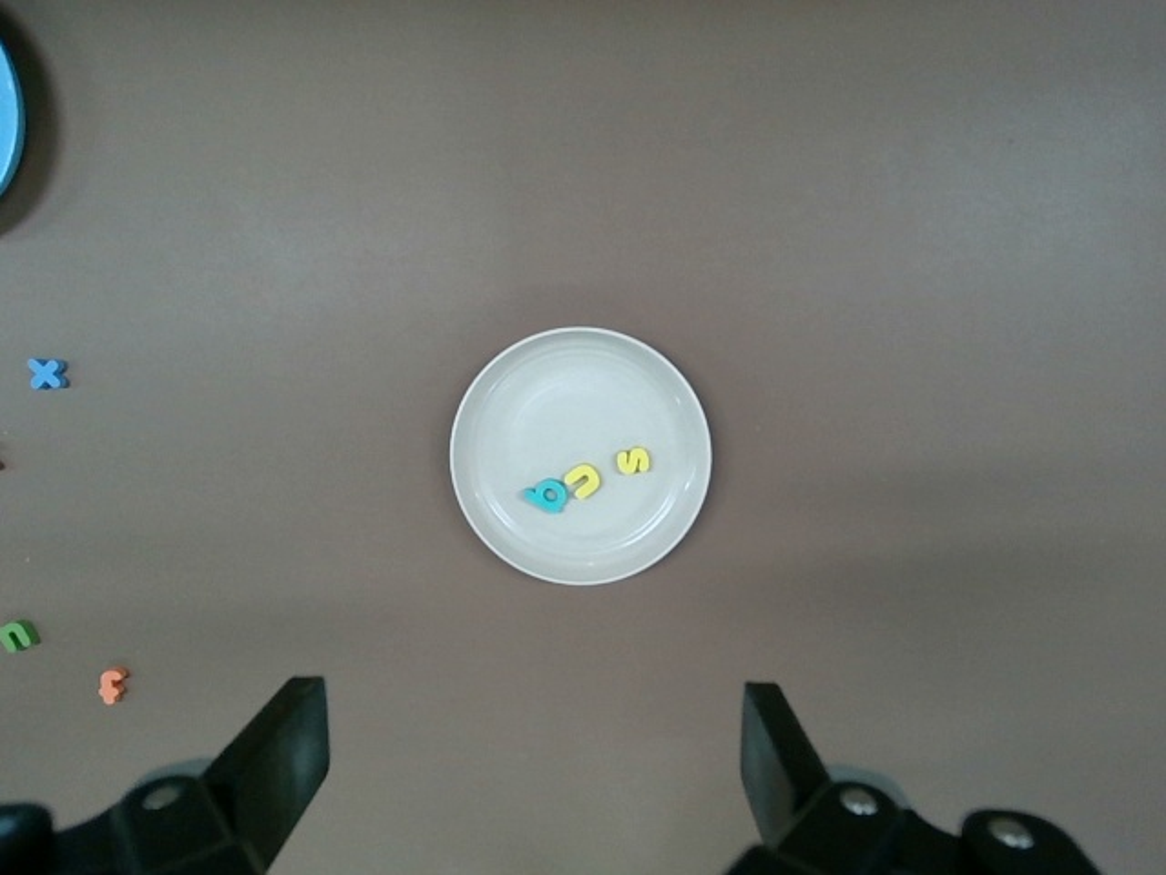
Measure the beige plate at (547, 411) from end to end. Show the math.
Physical span: about 19.9 cm
Edge pixels: (488, 364), (672, 548)
Span in pixels = sqrt((672 - 488)^2 + (548 - 364)^2) = 260 px
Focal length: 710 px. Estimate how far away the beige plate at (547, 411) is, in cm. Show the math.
Depth = focal length * physical span / span in pixels = 710 * 19.9 / 260 = 54.3 cm
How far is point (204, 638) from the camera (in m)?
0.596
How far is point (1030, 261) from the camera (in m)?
0.521
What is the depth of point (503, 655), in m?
0.586
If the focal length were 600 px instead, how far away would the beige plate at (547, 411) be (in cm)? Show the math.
Depth = focal length * physical span / span in pixels = 600 * 19.9 / 260 = 45.9 cm
